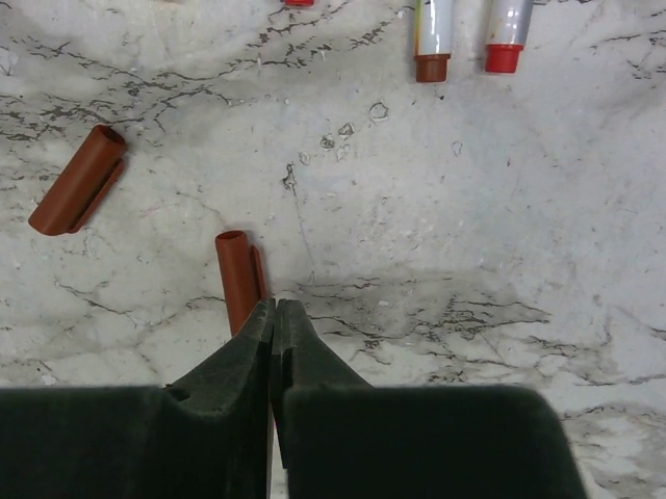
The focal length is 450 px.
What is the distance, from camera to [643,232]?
0.539 ft

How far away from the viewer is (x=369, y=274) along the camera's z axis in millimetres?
166

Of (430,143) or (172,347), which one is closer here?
(430,143)

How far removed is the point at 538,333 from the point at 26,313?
198 mm

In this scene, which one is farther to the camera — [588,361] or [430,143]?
[588,361]

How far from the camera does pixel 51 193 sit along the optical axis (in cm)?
14.0

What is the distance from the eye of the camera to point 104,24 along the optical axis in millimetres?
132

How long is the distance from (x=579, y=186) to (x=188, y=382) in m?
0.141

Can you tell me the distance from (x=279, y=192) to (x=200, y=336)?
0.215 feet

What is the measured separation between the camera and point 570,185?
0.515ft

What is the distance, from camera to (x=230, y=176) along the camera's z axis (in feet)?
0.494

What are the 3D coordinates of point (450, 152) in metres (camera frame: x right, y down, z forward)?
(0.038, -0.032, 0.151)

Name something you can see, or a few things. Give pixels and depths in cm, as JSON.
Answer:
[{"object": "table", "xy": [534, 208], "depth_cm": 15.9}, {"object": "dark red cap", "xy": [237, 274], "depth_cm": 15.3}]

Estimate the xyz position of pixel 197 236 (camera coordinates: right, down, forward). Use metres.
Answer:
(-0.048, -0.005, 0.158)

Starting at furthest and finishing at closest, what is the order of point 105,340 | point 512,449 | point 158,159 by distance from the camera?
point 105,340 > point 158,159 > point 512,449

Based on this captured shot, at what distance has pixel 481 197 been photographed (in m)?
0.157

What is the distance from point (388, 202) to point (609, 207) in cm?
7.6

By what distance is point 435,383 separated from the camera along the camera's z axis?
0.184 m
